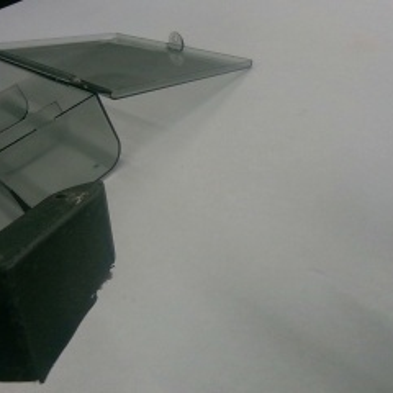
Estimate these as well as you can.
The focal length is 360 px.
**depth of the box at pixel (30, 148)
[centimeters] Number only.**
26.0

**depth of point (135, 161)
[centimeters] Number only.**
22.1

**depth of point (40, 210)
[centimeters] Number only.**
8.1

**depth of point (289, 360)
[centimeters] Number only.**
11.6

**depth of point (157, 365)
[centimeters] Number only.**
12.8

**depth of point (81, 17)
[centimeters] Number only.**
47.1

